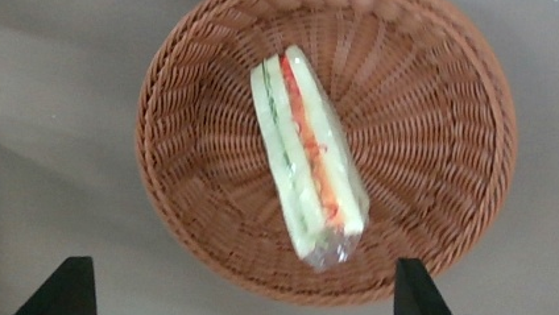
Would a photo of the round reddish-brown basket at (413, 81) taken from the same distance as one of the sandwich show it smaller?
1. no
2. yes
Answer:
1
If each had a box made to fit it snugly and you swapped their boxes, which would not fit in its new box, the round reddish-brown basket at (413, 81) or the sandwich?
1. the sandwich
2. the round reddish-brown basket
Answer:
2
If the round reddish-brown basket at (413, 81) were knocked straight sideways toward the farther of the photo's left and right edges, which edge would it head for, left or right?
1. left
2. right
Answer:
1
